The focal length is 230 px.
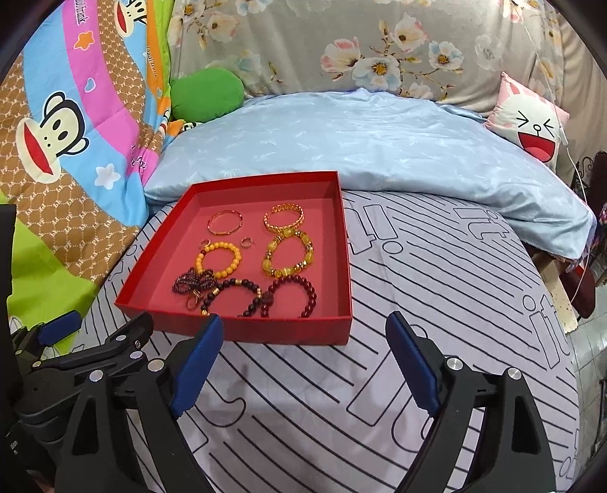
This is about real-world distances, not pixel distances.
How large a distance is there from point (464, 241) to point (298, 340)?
0.261 m

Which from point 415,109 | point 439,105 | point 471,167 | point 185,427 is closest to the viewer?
point 185,427

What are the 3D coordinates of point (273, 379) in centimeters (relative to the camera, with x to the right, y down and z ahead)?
(-2.6, 10.6, 18.0)

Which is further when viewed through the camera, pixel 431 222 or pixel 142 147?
pixel 142 147

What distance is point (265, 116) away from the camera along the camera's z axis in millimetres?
689

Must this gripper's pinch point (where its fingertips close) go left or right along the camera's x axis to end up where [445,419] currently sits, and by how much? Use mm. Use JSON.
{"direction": "right", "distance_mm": 39}

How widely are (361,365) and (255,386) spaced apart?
0.093 meters

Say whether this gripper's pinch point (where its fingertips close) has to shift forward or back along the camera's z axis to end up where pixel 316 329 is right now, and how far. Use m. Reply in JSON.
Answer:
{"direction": "forward", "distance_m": 0.046}

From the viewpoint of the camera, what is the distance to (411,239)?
0.285 m

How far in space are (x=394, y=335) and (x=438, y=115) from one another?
945 millimetres

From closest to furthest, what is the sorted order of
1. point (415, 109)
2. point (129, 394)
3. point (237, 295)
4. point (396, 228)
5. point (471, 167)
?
1. point (129, 394)
2. point (237, 295)
3. point (396, 228)
4. point (471, 167)
5. point (415, 109)

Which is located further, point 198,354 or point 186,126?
point 186,126

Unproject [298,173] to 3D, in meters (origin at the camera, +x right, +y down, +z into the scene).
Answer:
(-0.009, -0.120, 0.331)

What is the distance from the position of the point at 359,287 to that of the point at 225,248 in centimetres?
17.8

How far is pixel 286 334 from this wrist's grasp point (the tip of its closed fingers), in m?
0.066

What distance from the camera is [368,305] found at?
0.738ft

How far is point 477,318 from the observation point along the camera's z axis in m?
0.193

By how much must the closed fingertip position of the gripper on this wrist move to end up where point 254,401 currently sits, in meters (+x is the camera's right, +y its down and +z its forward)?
(-0.043, 0.086, 0.038)

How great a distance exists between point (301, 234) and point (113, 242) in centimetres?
34.0

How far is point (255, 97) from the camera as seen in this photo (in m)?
0.916

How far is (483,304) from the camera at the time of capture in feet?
0.664

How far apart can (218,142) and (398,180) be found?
0.458 m

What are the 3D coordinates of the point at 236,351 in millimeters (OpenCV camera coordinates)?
(-64, 90, 201)

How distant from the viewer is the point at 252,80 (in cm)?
85.4

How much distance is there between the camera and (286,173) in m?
0.334

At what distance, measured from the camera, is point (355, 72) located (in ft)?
2.605
